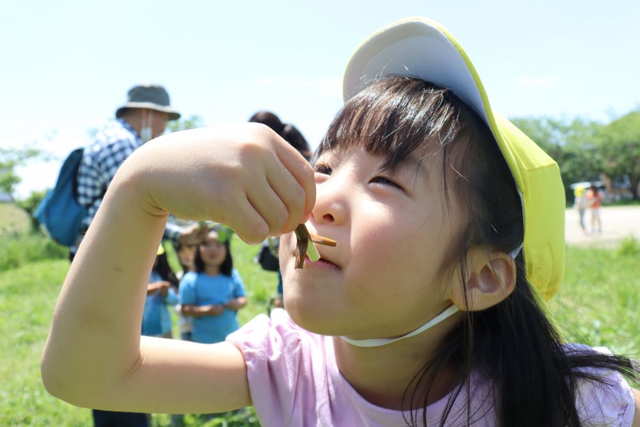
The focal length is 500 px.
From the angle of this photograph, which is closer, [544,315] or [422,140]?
[422,140]

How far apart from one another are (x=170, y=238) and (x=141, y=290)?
264 cm

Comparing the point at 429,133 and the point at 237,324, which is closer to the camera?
the point at 429,133

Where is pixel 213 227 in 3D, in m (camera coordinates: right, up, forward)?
(-0.90, -0.12, 4.25)

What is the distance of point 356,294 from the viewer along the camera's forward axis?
1128 mm

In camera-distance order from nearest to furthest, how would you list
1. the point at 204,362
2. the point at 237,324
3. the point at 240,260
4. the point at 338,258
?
the point at 338,258 < the point at 204,362 < the point at 237,324 < the point at 240,260

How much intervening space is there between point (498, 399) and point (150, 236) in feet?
3.27

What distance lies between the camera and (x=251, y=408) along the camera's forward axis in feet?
10.1

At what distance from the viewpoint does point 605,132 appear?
1421 inches

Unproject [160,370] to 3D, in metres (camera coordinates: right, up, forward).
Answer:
(-0.41, -0.40, 1.29)

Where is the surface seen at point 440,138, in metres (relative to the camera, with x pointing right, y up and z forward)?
(0.31, 0.19, 1.29)

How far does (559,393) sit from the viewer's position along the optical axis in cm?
137

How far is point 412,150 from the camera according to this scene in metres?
1.25

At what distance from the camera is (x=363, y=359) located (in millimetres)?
1398

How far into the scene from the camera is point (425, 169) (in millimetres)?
1226

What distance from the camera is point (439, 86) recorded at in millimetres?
1457

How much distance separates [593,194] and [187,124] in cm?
2605

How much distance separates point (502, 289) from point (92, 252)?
40.8 inches

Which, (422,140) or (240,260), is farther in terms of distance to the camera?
(240,260)

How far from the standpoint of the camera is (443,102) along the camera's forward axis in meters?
1.38

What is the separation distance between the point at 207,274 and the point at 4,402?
6.19 ft

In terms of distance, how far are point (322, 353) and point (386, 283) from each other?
501 mm

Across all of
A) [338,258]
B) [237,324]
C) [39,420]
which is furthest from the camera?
[237,324]
